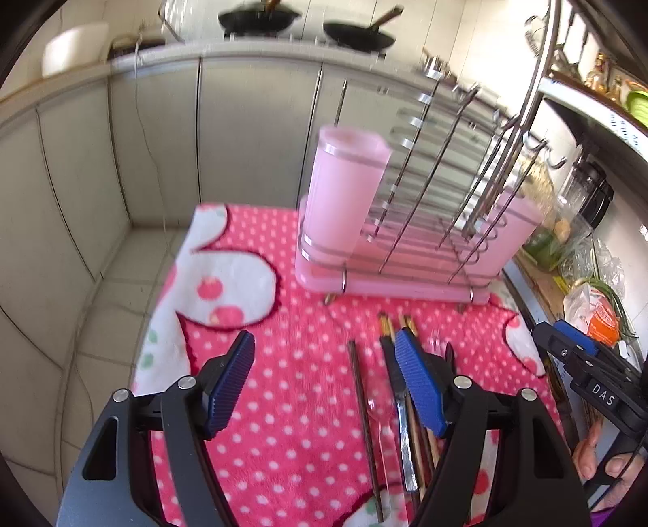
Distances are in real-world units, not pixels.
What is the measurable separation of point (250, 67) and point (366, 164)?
0.70m

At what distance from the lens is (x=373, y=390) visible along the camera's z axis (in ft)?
0.69

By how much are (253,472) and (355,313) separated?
19.2cm

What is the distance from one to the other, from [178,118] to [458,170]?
42.82 inches

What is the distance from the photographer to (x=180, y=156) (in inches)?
28.42

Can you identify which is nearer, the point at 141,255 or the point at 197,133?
the point at 197,133

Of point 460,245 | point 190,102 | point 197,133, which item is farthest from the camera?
point 197,133

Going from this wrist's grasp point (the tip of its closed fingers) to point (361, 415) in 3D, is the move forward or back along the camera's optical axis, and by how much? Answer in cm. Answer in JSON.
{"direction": "forward", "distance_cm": 5.7}

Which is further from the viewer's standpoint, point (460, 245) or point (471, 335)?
point (460, 245)

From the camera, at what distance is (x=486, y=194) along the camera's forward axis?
0.47 m

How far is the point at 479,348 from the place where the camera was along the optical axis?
25.9 cm

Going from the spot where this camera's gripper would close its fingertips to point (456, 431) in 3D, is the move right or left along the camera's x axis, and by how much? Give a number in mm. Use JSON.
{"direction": "right", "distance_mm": 36}

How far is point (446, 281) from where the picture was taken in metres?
0.28

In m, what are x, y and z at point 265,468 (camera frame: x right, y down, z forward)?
(-0.045, 0.155, 0.142)

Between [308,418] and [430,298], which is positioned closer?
[308,418]

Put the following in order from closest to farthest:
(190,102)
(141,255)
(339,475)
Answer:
(339,475) → (190,102) → (141,255)

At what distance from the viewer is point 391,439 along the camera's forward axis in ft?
0.57

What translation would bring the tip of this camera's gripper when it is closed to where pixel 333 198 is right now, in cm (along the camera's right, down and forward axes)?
(0.8, -9.0, 6.6)

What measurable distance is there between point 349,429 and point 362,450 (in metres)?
0.02

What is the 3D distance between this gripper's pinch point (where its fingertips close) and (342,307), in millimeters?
143

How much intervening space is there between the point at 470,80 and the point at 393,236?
1233mm

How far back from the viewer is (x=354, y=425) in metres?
0.18

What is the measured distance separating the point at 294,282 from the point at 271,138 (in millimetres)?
665

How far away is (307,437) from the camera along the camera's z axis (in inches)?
6.56

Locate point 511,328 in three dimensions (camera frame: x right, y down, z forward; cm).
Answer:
(28.4, 9.4, 29.2)

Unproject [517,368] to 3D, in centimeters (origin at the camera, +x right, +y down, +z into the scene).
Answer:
(26.0, 13.7, 24.0)

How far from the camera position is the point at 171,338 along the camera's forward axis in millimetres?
197
